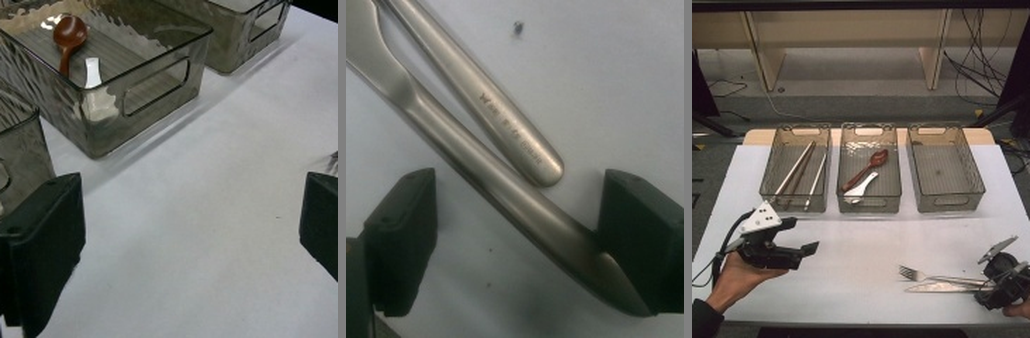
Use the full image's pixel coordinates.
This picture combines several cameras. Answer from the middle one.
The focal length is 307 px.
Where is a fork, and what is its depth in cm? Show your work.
Location: (487, 97)
Edges: (460, 101), (487, 76)
Size in pixels = √((487 - 460)² + (101 - 76)²) = 37 px
Real size ≈ 1.3 cm
Depth = focal length · real size / size in pixels = 307 · 1.3 / 37 = 10.8 cm
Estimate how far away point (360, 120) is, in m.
0.107
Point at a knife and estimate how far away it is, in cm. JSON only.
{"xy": [495, 183], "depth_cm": 10.8}
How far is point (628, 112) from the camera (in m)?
0.107
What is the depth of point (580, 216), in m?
0.109
